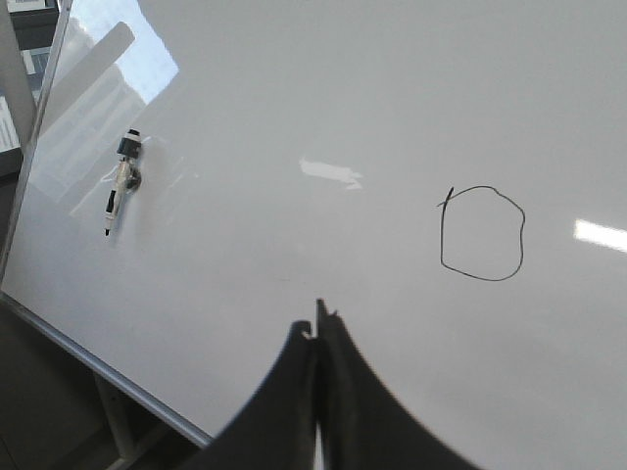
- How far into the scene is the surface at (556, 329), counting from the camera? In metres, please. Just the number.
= 0.367
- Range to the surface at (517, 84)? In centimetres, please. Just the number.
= 39.3
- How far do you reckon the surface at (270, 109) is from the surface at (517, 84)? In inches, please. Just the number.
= 9.8
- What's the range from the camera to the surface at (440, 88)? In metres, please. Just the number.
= 0.427
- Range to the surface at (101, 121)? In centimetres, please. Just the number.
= 68.3
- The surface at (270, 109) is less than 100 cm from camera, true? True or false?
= True
